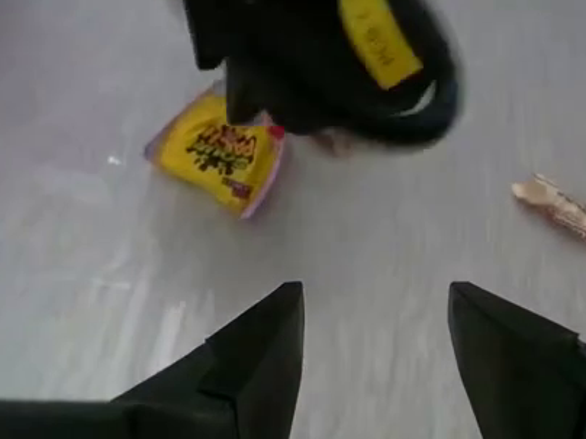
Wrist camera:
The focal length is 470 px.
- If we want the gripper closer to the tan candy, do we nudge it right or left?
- right
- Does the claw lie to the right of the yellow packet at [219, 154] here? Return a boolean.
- true
